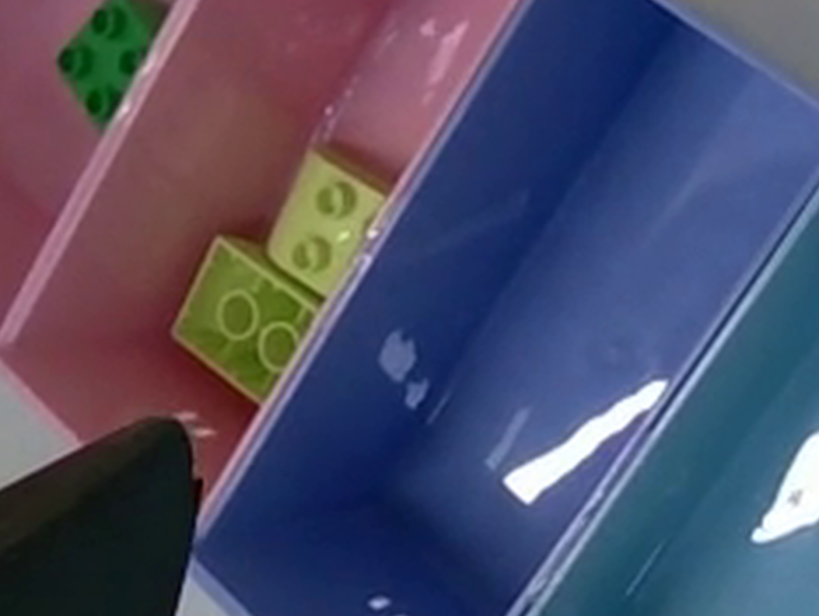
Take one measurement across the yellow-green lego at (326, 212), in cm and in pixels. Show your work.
Actual size ≈ 3.2 cm
Edge pixels: (292, 276), (351, 169)
Apparent size = √((351 - 292)² + (276 - 169)²) = 122 px
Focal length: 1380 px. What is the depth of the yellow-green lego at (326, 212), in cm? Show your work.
Depth = focal length · actual size / apparent size = 1380 · 3.2 / 122 = 36.2 cm
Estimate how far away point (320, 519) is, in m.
0.35
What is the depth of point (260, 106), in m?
0.36
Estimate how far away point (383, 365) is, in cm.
33.3
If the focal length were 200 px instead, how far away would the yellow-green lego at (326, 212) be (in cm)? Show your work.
Depth = focal length · actual size / apparent size = 200 · 3.2 / 122 = 5.2 cm
